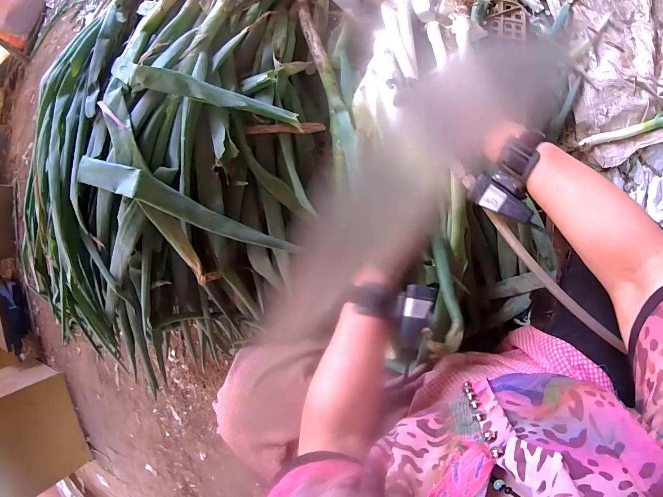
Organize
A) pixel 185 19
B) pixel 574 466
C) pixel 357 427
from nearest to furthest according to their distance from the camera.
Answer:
pixel 574 466
pixel 357 427
pixel 185 19

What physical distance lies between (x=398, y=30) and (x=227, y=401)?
2.102ft

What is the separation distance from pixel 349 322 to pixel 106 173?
40.9cm

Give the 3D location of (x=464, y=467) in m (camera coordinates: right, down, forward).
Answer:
(0.089, 0.158, 0.198)

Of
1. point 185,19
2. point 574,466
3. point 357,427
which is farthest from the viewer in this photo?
point 185,19

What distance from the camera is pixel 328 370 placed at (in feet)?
1.141

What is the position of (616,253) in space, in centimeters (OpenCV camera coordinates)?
(24.1, 0.5, 22.2)

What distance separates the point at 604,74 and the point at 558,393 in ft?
3.002

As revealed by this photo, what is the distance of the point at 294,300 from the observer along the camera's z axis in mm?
620

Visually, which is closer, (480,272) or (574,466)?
(574,466)

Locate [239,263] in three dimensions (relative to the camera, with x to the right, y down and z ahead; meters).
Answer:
(-0.159, 0.026, 0.582)

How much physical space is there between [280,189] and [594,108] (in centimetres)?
82.0

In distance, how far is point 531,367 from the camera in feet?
1.324

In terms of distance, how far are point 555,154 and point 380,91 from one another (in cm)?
32.3

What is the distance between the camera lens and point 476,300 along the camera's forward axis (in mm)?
566

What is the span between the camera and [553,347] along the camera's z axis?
0.389 metres

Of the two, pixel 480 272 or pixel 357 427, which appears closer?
pixel 357 427

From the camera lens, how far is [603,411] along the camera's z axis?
16.7cm

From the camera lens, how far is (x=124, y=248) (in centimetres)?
45.5

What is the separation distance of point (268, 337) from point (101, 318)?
0.332 metres

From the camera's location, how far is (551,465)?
0.164 metres

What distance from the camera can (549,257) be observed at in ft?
1.590

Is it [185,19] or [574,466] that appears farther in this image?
[185,19]
